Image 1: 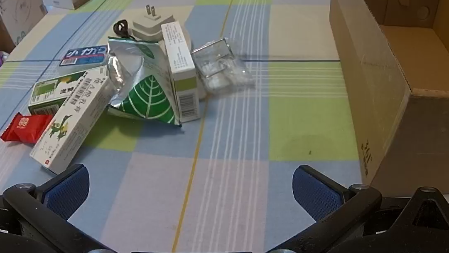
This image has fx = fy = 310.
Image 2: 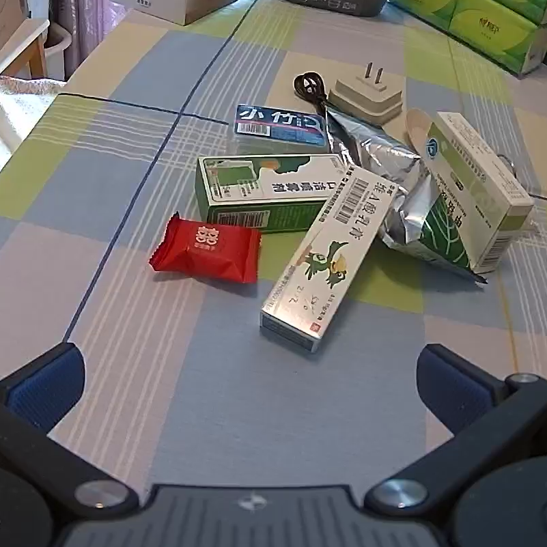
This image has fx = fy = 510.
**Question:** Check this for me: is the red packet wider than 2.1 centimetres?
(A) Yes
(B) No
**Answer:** (A) Yes

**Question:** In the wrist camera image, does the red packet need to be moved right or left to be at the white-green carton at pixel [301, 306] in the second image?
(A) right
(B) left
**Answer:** (A) right

